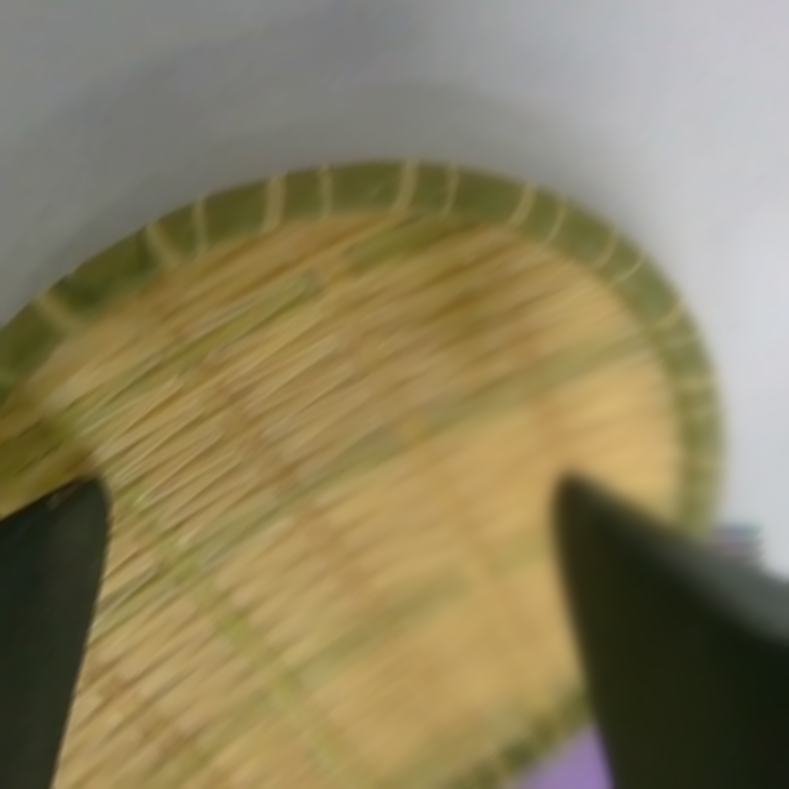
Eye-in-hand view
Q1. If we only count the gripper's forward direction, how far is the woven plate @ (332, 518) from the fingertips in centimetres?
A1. 1.2 cm

